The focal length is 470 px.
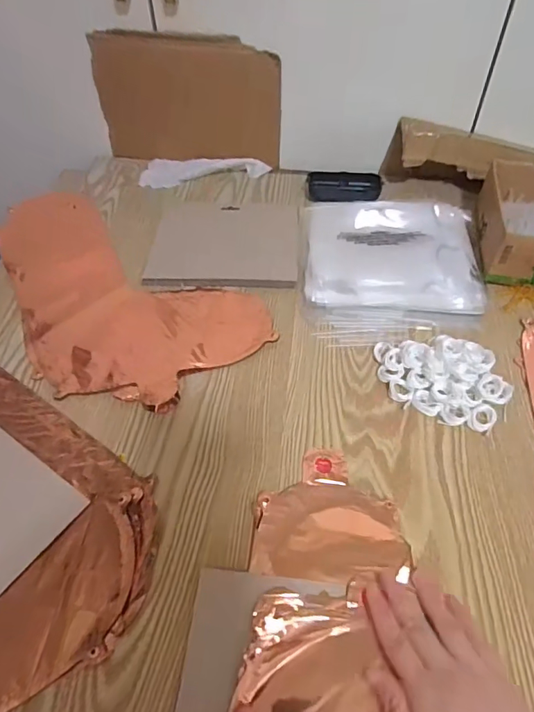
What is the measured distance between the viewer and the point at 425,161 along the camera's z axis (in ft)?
2.275

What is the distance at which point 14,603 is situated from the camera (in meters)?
0.353

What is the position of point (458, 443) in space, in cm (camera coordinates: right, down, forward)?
(18.0, 8.3, 44.1)

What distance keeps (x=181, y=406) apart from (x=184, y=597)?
17.6 centimetres

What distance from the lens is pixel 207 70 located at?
26.86 inches

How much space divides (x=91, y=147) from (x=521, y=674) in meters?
1.049

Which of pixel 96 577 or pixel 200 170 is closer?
pixel 96 577

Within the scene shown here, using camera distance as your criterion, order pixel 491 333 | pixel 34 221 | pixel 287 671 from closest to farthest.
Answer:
pixel 287 671 < pixel 491 333 < pixel 34 221

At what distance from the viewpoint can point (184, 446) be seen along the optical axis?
0.444 m

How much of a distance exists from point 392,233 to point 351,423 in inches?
12.28

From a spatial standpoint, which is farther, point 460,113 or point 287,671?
point 460,113

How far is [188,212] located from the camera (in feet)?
2.283

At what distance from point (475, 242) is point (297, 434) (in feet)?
1.243

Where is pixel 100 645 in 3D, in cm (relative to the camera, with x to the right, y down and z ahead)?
(-12.0, 20.8, 33.7)

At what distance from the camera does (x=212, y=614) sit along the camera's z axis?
1.134ft

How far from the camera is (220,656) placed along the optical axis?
1.078 ft

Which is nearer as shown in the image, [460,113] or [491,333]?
[491,333]

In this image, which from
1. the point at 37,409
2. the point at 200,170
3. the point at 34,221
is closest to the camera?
the point at 37,409

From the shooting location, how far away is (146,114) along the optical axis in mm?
750

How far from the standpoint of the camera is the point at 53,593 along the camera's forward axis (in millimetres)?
358

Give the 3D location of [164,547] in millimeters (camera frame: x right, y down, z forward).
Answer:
(-83, 156, 382)

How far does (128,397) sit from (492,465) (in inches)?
13.91

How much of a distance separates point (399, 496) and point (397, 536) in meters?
0.036
